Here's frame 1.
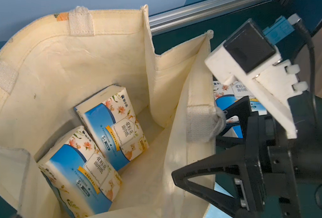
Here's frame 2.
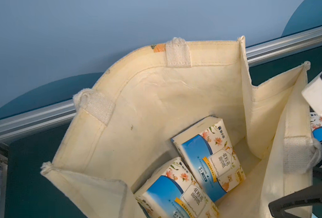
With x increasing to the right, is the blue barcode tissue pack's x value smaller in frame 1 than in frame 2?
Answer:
yes
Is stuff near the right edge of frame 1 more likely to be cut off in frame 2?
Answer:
yes
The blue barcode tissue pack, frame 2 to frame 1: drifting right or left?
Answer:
left
